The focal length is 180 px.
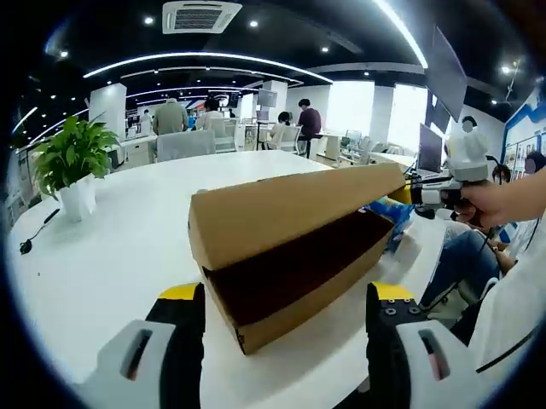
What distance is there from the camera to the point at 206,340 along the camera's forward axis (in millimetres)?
164

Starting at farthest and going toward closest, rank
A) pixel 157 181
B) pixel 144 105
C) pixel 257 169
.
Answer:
pixel 144 105, pixel 257 169, pixel 157 181

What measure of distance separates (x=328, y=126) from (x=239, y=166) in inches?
213.26

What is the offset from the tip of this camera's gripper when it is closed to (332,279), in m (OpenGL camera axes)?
(0.056, -0.026, -0.055)

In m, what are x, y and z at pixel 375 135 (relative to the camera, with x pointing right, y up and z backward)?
(2.489, 1.964, -4.097)

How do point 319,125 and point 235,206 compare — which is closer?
point 235,206

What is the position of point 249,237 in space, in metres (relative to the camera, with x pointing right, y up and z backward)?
(-0.019, -0.016, -0.099)

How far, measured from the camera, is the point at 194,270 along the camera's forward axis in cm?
26.4

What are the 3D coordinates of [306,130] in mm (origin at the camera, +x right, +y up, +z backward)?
(471, 1542, -3341)

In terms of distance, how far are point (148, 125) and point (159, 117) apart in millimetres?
2787

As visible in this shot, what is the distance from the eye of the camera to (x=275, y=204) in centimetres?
11.4

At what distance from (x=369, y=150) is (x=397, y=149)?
126.3 cm

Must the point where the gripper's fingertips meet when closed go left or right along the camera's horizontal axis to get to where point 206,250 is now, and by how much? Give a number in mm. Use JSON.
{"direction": "left", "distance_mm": 37}

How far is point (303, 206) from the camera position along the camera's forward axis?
0.124 meters

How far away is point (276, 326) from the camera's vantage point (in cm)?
15.4

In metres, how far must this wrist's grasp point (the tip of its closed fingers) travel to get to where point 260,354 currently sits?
0.130

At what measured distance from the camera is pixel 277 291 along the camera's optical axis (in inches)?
9.48

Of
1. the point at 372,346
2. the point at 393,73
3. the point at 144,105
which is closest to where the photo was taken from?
the point at 372,346

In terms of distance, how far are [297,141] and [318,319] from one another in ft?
11.888

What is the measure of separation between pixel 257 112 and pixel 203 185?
3.457 metres

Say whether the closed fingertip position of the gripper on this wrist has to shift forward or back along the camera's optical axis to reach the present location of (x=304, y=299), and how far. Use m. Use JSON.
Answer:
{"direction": "forward", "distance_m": 0.032}

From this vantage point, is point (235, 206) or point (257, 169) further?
point (257, 169)

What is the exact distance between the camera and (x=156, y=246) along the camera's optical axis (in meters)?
0.295

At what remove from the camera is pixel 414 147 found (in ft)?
11.055

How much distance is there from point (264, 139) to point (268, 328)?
3738 millimetres

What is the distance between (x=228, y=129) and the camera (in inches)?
91.34

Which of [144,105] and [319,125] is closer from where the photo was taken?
[319,125]
